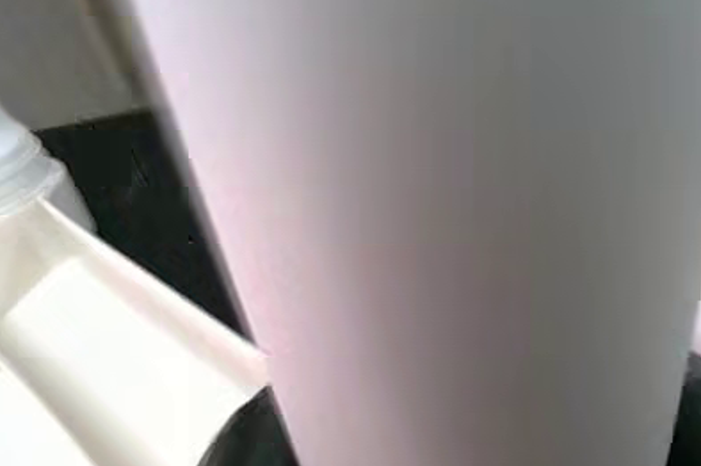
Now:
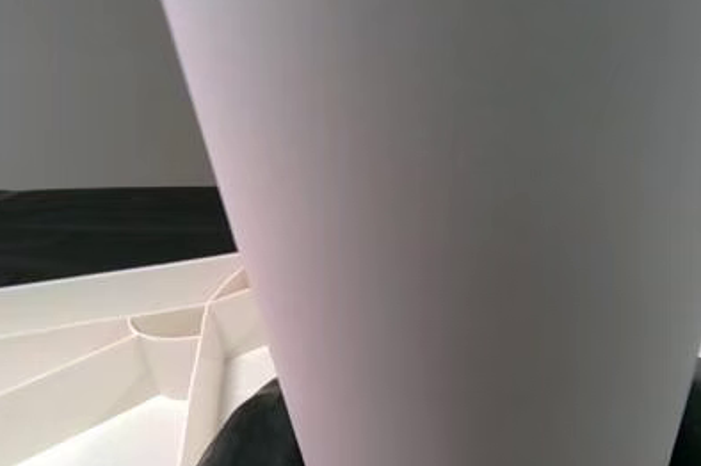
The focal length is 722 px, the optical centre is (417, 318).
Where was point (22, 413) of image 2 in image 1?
out of view
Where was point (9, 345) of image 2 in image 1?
out of view
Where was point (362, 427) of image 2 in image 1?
moved
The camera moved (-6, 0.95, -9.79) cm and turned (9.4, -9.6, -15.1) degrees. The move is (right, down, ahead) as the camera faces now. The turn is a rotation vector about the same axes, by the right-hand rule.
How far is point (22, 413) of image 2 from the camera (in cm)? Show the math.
Same point in image 1: out of view, so can't triangulate
Estimated depth ≈ 28.9 cm
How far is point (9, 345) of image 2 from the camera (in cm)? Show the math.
Same point in image 1: out of view, so can't triangulate
Estimated depth ≈ 32.1 cm
